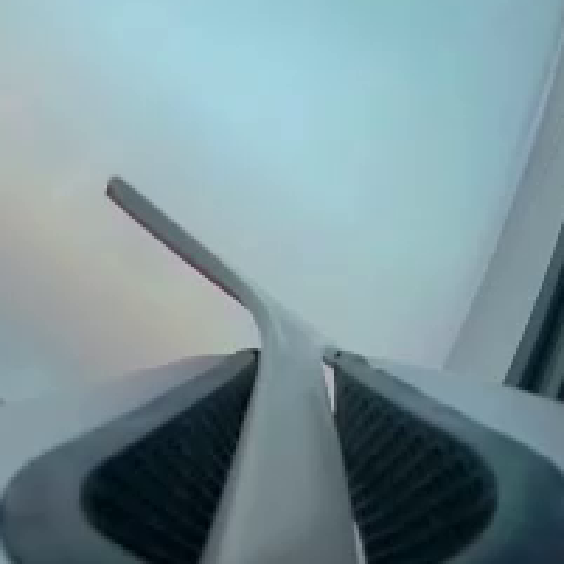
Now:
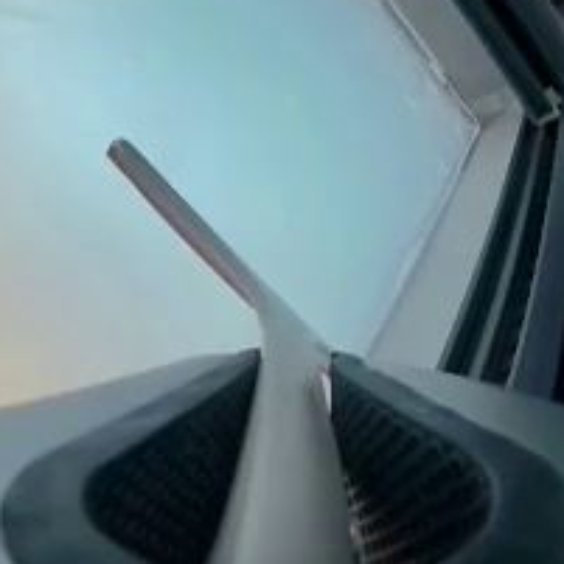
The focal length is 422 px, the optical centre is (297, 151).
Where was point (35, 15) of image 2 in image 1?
out of view
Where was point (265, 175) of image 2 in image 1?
out of view
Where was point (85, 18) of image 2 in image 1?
out of view
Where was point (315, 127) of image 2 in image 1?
out of view
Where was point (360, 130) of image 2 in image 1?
out of view
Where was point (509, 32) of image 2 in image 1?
out of view
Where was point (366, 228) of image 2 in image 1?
out of view
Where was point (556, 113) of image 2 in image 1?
out of view
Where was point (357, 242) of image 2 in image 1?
out of view
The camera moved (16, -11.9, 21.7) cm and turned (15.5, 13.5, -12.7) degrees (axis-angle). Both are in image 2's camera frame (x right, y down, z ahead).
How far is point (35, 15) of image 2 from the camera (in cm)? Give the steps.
In image 1: out of view, so can't triangulate
Depth ≈ 17.1 cm
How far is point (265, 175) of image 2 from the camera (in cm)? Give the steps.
In image 1: out of view, so can't triangulate
Depth ≈ 21.5 cm
